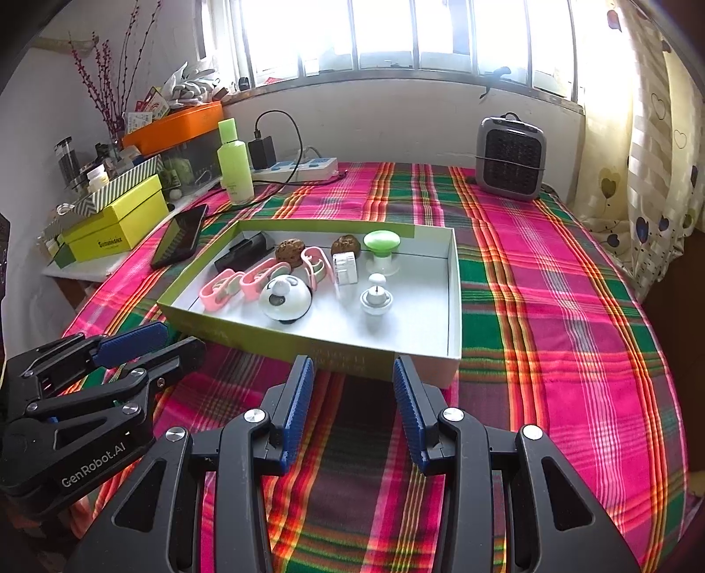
Could you estimate how far the surface at <485, 156> is from the camera?
About 35.0 centimeters.
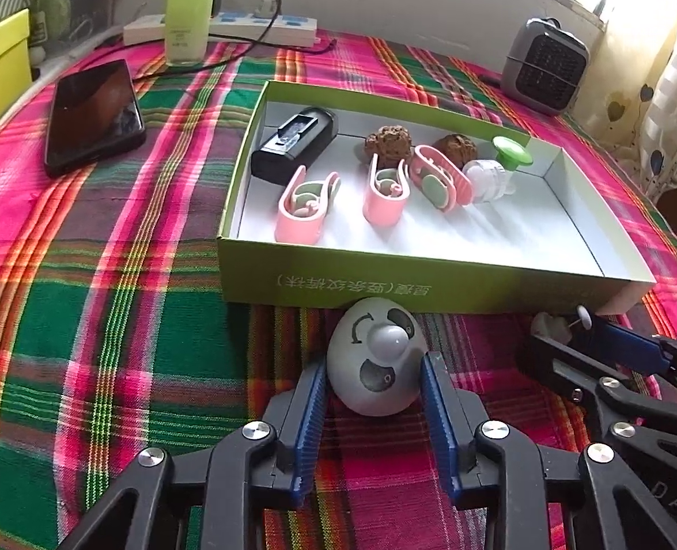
Could you estimate how far the surface at <394, 478> is from the camera?
About 10.8 centimeters.
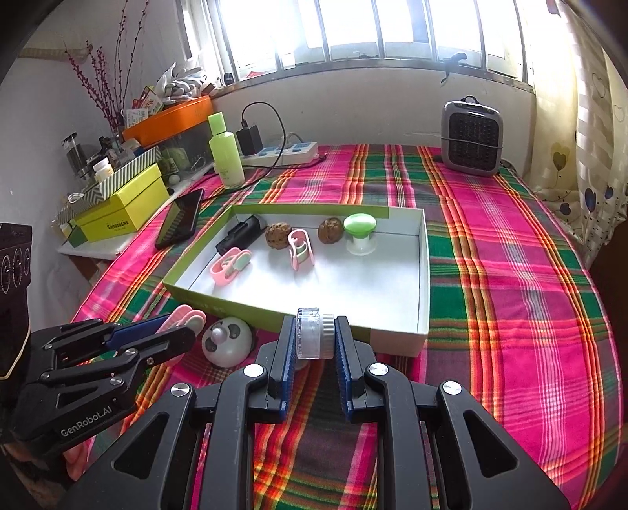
Could you estimate how far the surface at <282, 123> is from the camera?
About 60.7 centimeters.
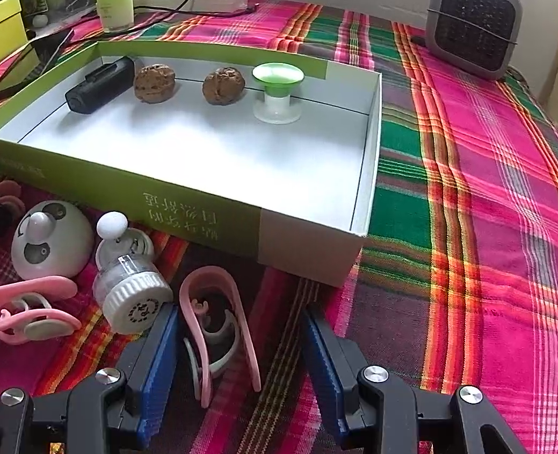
Could you estimate how far the surface at <351, 295> is from the camera?
About 13.7 centimeters.
